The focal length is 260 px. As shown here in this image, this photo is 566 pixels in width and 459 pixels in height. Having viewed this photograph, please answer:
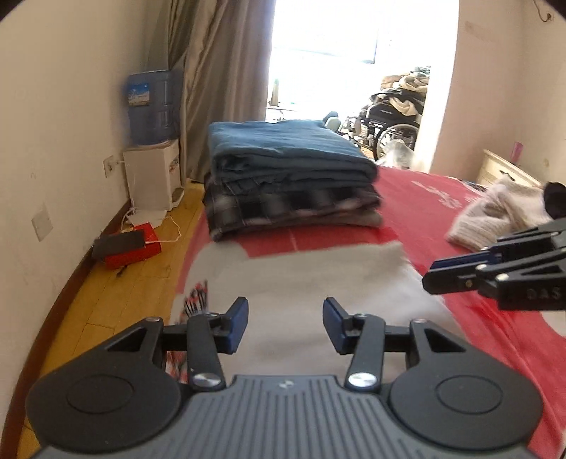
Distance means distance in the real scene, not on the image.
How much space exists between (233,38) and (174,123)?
21.78 inches

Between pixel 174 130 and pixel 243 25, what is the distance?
679mm

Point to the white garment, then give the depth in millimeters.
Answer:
(318, 282), 242 millimeters

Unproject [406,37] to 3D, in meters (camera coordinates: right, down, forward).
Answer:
(1.229, -2.078, 1.848)

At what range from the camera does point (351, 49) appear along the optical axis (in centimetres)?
236.8

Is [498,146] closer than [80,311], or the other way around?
[80,311]

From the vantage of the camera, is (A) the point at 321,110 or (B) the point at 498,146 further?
(A) the point at 321,110

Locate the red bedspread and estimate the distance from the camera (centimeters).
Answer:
[495,335], 22.9 centimeters

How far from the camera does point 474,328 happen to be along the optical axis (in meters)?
0.242

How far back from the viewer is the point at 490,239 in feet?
1.270

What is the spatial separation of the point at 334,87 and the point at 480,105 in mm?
1633

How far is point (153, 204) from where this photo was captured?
1.295 meters

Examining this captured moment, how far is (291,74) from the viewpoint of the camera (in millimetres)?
2421

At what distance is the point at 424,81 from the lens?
5.242ft

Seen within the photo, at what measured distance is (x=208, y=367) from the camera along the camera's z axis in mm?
67

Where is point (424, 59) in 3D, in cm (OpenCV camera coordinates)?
(115.1, -151.3, 156.6)

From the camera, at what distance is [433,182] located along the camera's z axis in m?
0.637

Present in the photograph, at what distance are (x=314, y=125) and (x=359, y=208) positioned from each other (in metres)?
0.202

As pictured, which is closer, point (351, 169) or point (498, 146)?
point (351, 169)
